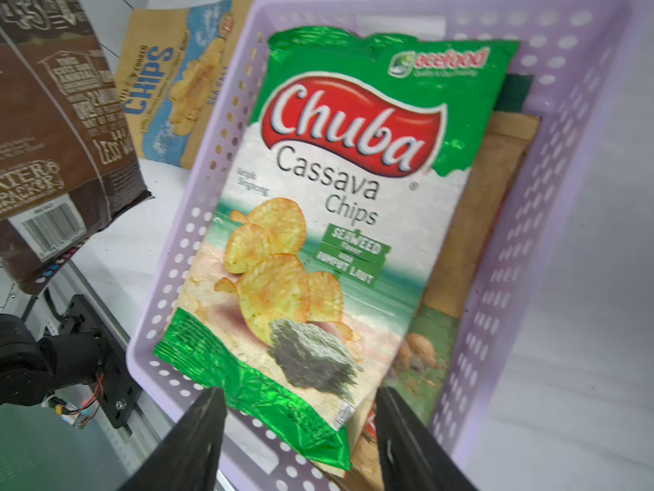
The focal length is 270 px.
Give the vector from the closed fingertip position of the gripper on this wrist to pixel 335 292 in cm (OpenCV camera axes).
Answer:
(1.4, -2.1, 9.3)

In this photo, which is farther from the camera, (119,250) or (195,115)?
(119,250)

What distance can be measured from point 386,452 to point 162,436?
0.338 metres

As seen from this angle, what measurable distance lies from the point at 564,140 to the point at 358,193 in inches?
4.22

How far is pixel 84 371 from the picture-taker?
1.061 feet

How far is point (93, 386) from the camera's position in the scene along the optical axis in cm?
34.5

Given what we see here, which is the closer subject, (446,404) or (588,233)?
(446,404)

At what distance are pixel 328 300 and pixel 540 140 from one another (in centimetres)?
16.8

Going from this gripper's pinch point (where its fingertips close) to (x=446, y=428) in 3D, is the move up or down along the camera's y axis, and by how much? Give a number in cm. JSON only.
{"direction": "down", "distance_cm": 4.4}

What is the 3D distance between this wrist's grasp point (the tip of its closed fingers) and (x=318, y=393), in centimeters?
10.4

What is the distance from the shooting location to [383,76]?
0.626 feet

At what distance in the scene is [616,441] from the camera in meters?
0.190

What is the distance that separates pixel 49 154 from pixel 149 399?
281 millimetres

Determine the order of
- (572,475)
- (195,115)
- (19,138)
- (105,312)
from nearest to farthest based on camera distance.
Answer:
(19,138)
(572,475)
(195,115)
(105,312)

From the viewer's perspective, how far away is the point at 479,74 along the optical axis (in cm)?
17.4

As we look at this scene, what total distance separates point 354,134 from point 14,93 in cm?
21.5

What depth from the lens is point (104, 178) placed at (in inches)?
8.12

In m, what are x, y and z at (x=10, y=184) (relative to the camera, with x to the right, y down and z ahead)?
(-0.203, -0.036, 0.154)

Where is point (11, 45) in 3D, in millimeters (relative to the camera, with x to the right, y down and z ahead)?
(-188, -111, 144)

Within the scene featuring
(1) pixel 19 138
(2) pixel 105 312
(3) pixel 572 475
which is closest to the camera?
(1) pixel 19 138

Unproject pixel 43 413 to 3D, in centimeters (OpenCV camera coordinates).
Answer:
(-44.7, 24.7, 38.6)

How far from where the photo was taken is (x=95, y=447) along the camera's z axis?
0.341 meters

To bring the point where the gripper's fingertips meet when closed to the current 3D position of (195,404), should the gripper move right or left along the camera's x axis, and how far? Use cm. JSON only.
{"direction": "left", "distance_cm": 2.9}

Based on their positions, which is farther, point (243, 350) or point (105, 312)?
point (105, 312)

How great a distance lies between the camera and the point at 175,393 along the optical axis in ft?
0.715

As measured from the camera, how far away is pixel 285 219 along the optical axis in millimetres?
205

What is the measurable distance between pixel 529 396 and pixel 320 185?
200 millimetres
